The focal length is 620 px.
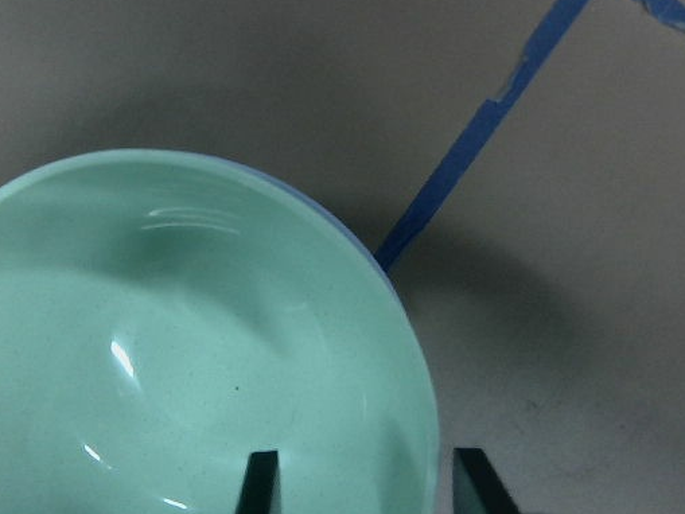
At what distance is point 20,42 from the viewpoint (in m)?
0.224

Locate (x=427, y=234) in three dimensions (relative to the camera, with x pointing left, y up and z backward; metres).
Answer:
(-0.033, 0.009, -0.244)

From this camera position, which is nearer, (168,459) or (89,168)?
(89,168)

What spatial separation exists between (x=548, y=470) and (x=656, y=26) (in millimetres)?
179

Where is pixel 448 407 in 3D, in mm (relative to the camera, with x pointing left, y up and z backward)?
(-43, -61, -256)

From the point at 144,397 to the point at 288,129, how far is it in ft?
0.382

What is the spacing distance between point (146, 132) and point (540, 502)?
22.0 centimetres

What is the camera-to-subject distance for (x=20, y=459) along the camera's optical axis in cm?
20.5

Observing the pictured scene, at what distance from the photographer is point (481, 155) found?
240mm

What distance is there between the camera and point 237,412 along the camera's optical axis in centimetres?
24.1

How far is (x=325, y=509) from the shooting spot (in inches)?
8.16

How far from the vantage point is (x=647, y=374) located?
258 millimetres

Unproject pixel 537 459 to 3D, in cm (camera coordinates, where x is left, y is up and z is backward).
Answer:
(-8.1, -8.4, -26.2)

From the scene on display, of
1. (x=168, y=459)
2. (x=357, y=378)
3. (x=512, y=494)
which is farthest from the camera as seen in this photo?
(x=512, y=494)

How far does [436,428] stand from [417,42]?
140 millimetres

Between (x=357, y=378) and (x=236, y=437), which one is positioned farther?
(x=236, y=437)

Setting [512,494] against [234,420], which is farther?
[512,494]

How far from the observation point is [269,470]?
0.472 ft

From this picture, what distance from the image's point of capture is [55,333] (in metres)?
0.218

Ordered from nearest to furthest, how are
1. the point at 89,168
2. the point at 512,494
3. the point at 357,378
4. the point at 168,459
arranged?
the point at 89,168 → the point at 357,378 → the point at 168,459 → the point at 512,494

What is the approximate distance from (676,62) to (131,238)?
210 mm

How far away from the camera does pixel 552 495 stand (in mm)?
265

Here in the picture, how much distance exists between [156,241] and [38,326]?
4.9 centimetres
